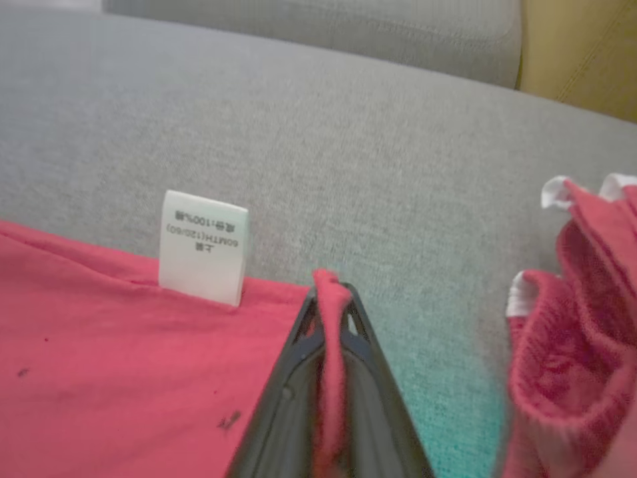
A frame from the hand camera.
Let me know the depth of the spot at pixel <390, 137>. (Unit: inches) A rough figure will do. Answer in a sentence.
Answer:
Relative to the camera, the spot at pixel <390, 137> sits at a depth of 8 inches.
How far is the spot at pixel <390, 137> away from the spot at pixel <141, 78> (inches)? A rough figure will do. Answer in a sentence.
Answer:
Between the spot at pixel <390, 137> and the spot at pixel <141, 78>, the distance is 7 inches.
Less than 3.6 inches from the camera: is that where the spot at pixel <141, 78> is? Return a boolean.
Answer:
False
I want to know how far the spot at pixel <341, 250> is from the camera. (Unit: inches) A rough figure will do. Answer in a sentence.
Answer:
Measured from the camera, the spot at pixel <341, 250> is 6 inches away.
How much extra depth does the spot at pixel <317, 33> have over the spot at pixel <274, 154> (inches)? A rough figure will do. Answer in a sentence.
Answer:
Depth-wise, the spot at pixel <317, 33> exceeds the spot at pixel <274, 154> by 8 inches.
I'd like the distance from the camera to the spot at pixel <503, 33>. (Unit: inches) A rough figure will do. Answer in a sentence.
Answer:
The spot at pixel <503, 33> is at a depth of 16 inches.
